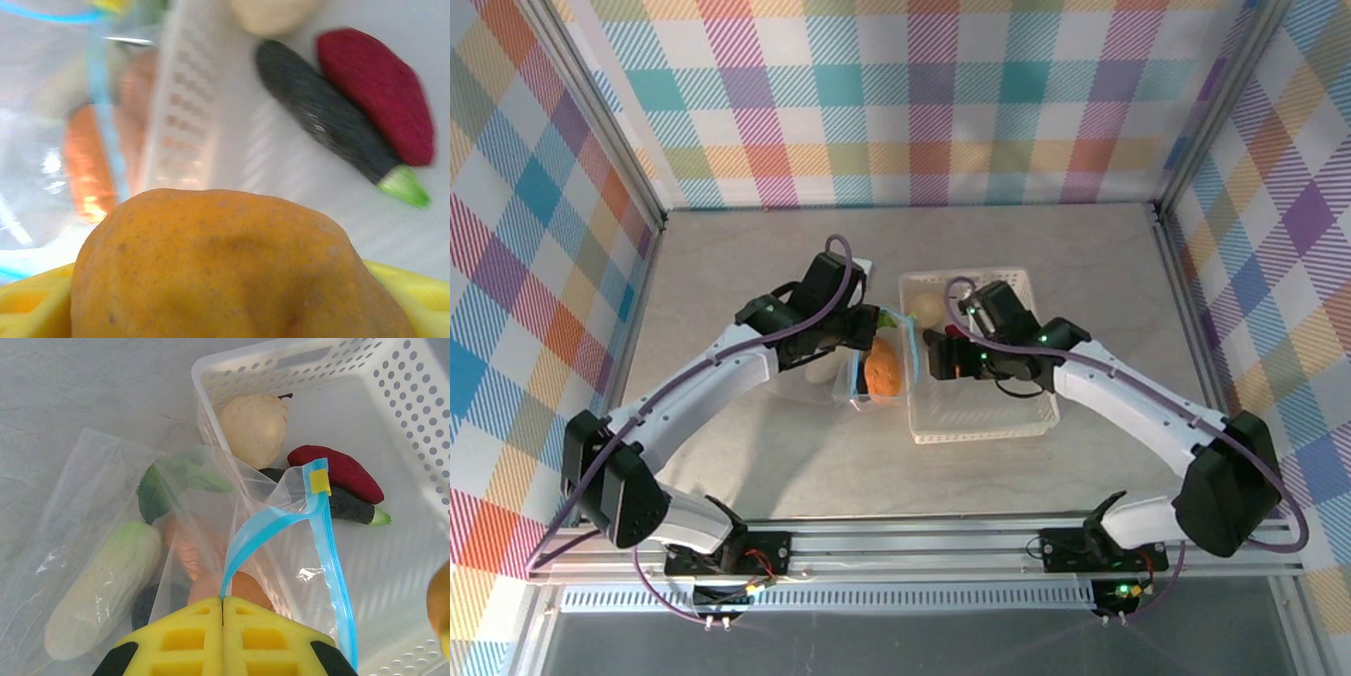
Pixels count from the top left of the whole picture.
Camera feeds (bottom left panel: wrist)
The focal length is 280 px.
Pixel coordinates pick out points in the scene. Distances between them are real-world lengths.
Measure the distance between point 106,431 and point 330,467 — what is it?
0.240 meters

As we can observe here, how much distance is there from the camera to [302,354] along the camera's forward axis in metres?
0.300

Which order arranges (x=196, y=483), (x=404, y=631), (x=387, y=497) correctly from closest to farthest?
(x=196, y=483) < (x=404, y=631) < (x=387, y=497)

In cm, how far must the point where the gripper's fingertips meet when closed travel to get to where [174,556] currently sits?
15.4

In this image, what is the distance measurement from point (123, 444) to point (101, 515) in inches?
3.14

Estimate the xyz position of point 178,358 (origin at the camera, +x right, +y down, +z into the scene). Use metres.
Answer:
(-0.051, -0.180, 0.330)

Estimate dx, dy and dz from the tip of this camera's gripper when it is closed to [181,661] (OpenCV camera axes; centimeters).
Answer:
(-0.9, -0.2, -3.4)

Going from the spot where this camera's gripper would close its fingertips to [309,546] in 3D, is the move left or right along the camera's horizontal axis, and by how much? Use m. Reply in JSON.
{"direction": "right", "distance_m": 0.096}

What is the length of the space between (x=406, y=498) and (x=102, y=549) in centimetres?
34.8

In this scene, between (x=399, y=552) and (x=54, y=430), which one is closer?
(x=54, y=430)

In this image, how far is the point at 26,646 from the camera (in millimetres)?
241

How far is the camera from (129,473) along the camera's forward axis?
0.951 ft

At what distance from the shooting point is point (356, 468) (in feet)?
0.966

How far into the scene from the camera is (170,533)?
0.798 feet

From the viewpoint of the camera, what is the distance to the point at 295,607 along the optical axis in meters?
0.213

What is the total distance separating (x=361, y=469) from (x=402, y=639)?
0.190 meters

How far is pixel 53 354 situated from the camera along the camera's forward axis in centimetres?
30.6

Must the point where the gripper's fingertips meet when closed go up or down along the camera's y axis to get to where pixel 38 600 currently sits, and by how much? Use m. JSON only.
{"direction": "down", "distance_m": 0.050}

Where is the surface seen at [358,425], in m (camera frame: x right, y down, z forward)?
(0.175, -0.104, 0.348)

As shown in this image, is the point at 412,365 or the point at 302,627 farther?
the point at 412,365

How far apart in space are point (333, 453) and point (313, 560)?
11.7 cm

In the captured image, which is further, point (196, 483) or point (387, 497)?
point (387, 497)

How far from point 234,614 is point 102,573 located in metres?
0.188

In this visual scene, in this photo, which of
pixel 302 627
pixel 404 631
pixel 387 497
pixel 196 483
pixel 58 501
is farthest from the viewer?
pixel 387 497

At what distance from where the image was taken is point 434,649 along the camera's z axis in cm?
29.9

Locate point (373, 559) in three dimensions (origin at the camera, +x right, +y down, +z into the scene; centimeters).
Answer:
(17.3, 5.8, 31.1)

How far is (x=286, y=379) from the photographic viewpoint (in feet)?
1.018
